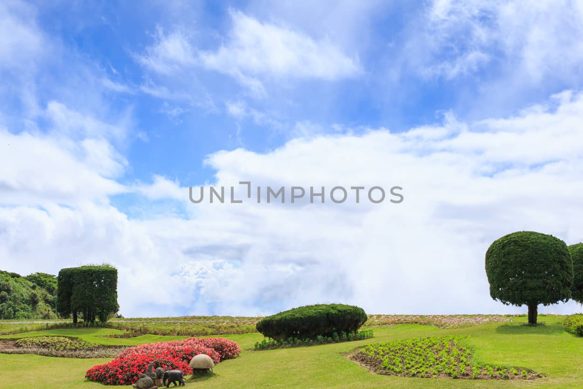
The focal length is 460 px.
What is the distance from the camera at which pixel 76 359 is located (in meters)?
22.8

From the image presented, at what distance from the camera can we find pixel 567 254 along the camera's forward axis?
2511 centimetres

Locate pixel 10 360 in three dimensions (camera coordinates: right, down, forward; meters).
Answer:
(-13.37, 7.88, 21.81)

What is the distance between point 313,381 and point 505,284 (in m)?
15.7

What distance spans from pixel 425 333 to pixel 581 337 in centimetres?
703

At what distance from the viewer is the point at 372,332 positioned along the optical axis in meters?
26.5

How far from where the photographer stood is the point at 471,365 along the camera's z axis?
1392 cm

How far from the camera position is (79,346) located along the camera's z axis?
25.9m

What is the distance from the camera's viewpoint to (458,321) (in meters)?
30.0

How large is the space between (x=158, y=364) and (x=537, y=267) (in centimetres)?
1958

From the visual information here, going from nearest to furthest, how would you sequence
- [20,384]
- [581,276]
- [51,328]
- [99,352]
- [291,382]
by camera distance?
[291,382]
[20,384]
[99,352]
[581,276]
[51,328]

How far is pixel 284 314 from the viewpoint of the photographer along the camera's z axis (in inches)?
939

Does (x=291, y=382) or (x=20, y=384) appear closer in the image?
(x=291, y=382)

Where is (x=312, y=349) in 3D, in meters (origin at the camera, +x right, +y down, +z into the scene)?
(0.95, 6.88, 20.26)

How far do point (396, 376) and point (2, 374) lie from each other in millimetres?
15876

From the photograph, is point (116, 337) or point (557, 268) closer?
point (557, 268)

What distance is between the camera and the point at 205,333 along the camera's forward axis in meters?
31.2

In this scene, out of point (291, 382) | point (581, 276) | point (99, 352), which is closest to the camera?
point (291, 382)

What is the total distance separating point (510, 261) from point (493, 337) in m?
6.08

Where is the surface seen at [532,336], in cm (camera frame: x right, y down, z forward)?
(1079, 633, 2036)

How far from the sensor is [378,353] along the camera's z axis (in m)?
16.8

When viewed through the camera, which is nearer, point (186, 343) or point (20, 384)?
point (20, 384)

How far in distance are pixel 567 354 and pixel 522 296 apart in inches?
363
